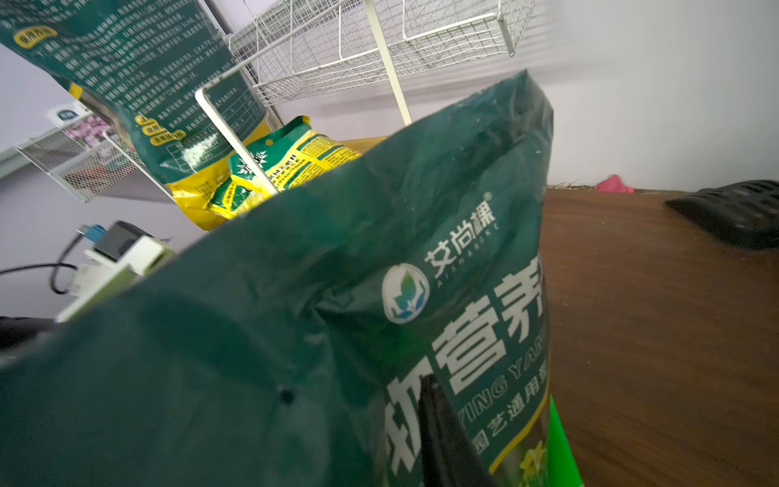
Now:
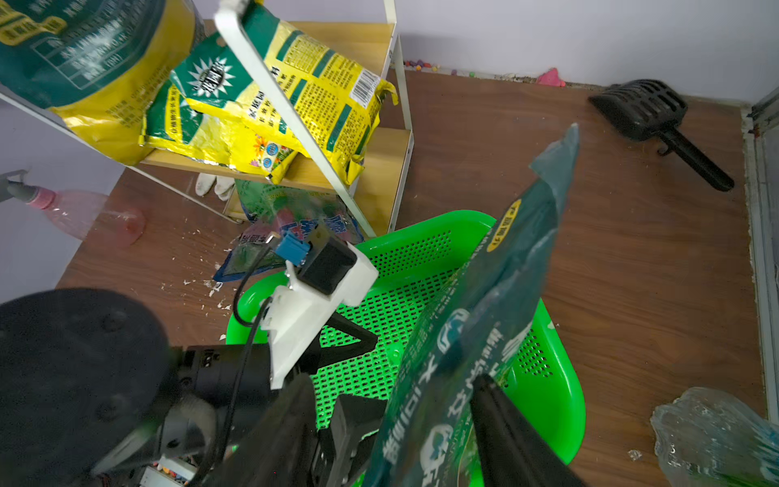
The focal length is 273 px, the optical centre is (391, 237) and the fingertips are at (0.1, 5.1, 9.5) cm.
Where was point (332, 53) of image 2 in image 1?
[340, 146]
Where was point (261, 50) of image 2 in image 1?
[289, 145]
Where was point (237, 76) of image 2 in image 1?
[267, 161]
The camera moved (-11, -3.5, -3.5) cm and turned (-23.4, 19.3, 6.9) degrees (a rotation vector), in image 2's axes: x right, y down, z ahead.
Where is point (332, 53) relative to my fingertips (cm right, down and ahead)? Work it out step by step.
Match in image 1: (340, 146)
Lens distortion: small
Corrected for the turn = (340, 146) rotated by (23.4, -19.3, -6.9) degrees = (173, -23)
Parallax in x = 173 − 332 = -159 px
Pixels from centre = 173 − 391 = -218 px
Depth = (focal length × move right − pixels from centre × move ahead) / parallax = (273 × (-11) − (-218) × (-3.5)) / (-159) = (-3003 − 763) / (-159) = -3766 / (-159) = 23.7 cm
Right of the camera ≈ -5.1 cm
Down from the camera ≈ -14.9 cm
From the fingertips = (right, down, depth) − fingertips = (-5.1, -14.9, 23.7) − (0.1, 5.1, 9.5) = (-5.2, -20.0, 14.2) cm
Between the fingers? no
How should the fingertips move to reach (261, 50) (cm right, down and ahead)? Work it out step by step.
Match in image 1: (289, 145)
Lens distortion: small
Corrected for the turn = (289, 145) rotated by (23.4, -19.3, -6.9) degrees = (75, -33)
Parallax in x = 75 − 261 = -186 px
Pixels from centre = 75 − 391 = -316 px
Depth = (focal length × move right − pixels from centre × move ahead) / parallax = (273 × (-11) − (-316) × (-3.5)) / (-186) = (-3003 − 1106) / (-186) = -4109 / (-186) = 22.1 cm
Right of the camera ≈ -10.6 cm
Down from the camera ≈ -14.1 cm
From the fingertips = (right, down, depth) − fingertips = (-10.6, -14.1, 22.1) − (0.1, 5.1, 9.5) = (-10.7, -19.2, 12.6) cm
Between the fingers? no
